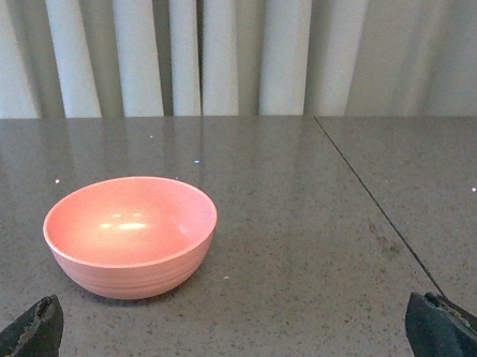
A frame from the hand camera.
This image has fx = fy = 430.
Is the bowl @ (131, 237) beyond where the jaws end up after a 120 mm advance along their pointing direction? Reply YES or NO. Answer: YES.
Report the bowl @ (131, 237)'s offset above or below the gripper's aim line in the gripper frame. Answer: 147 mm down.
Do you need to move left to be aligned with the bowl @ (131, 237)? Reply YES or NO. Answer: YES.
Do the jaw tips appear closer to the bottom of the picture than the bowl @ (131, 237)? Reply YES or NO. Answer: YES.
